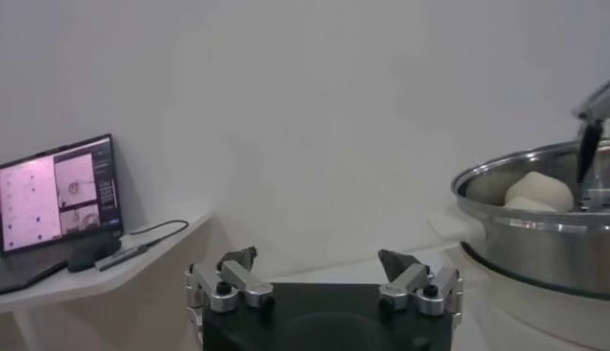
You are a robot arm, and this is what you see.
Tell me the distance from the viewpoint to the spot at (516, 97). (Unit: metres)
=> Depth: 0.648 metres.
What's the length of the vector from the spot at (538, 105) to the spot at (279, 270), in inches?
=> 26.8 inches
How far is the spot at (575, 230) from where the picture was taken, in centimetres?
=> Around 25.0 centimetres.
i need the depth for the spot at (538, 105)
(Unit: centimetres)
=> Maybe 64.3 centimetres.
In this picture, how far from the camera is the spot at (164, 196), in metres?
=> Depth: 0.813 metres.
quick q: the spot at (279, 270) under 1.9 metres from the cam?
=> Yes
